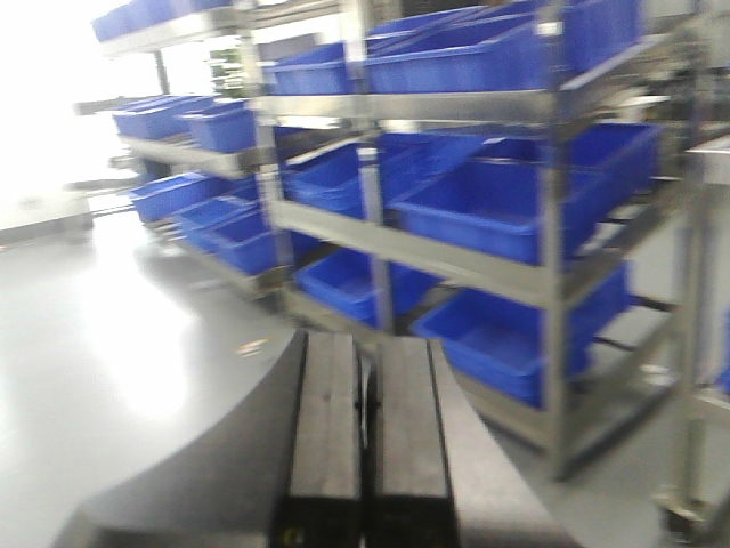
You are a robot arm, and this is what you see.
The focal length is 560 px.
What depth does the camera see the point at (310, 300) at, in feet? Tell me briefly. Depth: 7.5 ft.
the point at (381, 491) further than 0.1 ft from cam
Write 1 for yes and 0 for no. 1
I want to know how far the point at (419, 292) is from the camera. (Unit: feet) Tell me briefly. Roughly 6.8 ft from the viewpoint.
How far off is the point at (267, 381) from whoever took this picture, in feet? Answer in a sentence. It's roughly 0.3 ft from the lens.
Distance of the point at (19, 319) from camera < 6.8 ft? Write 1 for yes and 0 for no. 0
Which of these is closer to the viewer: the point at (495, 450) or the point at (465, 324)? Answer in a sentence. Pretty sure it's the point at (495, 450).
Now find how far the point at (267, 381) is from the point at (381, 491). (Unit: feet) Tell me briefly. Looks like 0.1 ft.
